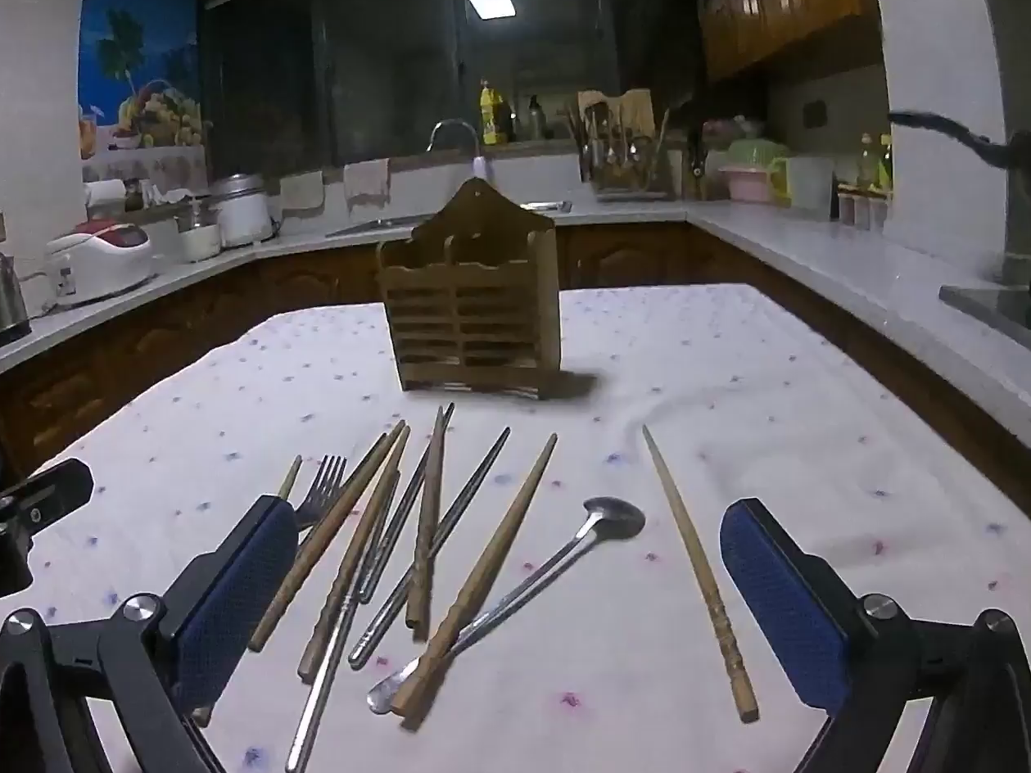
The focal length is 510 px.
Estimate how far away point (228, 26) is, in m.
1.92
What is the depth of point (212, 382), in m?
0.52
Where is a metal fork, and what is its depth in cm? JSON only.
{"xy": [321, 487], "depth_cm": 31.6}
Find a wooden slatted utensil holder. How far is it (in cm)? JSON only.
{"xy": [472, 307], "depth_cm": 41.4}
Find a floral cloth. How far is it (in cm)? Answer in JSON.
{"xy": [784, 413], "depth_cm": 33.7}
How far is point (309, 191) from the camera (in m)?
1.99
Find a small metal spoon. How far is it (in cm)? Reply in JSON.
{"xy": [562, 553], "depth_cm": 24.3}
